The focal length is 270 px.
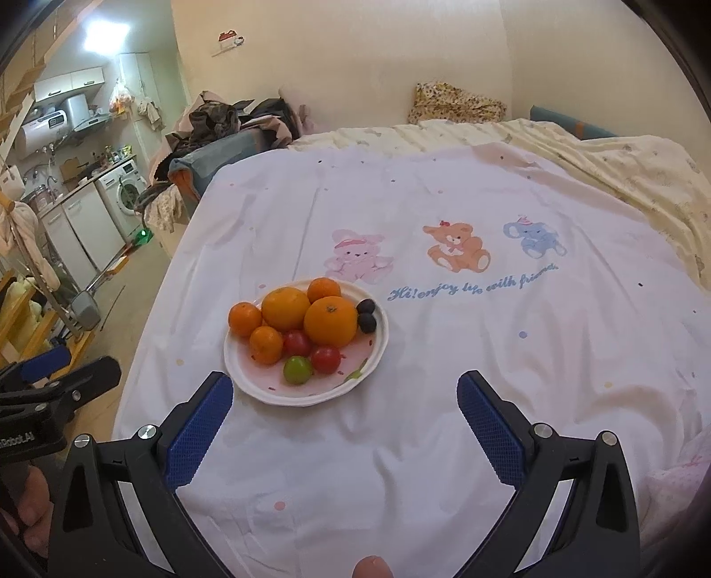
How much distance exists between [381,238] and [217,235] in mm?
315

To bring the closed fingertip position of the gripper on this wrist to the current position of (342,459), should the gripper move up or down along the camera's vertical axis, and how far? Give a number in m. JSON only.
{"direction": "down", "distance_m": 0.112}

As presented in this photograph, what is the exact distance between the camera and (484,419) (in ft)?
0.26

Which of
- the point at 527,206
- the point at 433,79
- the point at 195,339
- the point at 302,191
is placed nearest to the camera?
the point at 195,339

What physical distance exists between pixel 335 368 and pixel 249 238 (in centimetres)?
34.5

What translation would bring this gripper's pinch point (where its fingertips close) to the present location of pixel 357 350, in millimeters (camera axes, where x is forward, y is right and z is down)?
(183, 14, 26)

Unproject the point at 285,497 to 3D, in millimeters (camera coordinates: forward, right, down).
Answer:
(186, -52, 174)

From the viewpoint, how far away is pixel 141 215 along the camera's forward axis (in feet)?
2.42

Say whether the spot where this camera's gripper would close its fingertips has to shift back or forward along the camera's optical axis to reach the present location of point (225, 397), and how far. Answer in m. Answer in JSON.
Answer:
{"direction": "back", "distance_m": 0.028}

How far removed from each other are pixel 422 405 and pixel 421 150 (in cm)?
88.7

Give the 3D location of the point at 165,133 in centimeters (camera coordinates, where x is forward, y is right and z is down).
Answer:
(222.8, -206.1, -186.6)

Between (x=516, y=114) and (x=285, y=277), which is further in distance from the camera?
(x=516, y=114)

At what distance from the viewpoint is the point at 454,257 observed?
0.40 meters

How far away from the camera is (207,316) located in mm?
365

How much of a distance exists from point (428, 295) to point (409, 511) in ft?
0.85

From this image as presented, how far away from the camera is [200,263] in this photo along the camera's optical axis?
0.43 metres

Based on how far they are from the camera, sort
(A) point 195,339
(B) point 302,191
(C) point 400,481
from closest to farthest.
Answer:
1. (C) point 400,481
2. (A) point 195,339
3. (B) point 302,191

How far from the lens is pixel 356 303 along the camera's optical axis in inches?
13.95

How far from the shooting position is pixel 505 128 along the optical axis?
0.91 meters

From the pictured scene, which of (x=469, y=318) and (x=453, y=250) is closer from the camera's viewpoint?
(x=469, y=318)

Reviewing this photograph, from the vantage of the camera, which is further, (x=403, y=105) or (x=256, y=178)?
(x=403, y=105)

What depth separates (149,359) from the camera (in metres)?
0.30

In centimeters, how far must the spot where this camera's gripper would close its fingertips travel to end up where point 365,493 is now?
13.8

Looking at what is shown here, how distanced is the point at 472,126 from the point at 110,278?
2.75m

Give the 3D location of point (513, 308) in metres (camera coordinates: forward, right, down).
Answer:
(0.303, 0.216, 0.017)

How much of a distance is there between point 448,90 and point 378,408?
170.8 centimetres

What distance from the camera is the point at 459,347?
0.28 m
